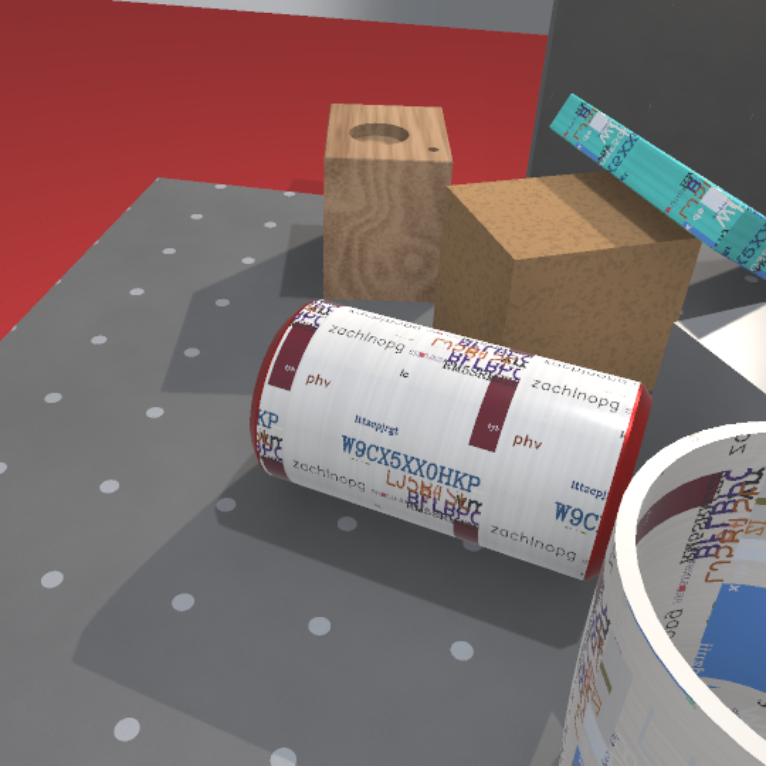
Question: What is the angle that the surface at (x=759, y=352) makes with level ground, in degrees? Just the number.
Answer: 0

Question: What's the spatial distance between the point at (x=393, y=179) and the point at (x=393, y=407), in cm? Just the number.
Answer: 15.8

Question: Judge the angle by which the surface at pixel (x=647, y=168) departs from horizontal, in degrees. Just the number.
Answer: 61

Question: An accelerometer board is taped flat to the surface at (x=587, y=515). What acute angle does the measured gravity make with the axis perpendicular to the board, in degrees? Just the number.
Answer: 70

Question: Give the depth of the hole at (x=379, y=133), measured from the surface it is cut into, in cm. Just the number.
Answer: 0.6

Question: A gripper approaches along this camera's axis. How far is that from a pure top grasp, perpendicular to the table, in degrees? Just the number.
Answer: 53

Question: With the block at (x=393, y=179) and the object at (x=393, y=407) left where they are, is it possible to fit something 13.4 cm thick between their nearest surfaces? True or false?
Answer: false

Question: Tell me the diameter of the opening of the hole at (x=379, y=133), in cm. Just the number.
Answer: 2.9

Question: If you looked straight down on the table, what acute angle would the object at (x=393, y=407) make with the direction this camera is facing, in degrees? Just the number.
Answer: 70

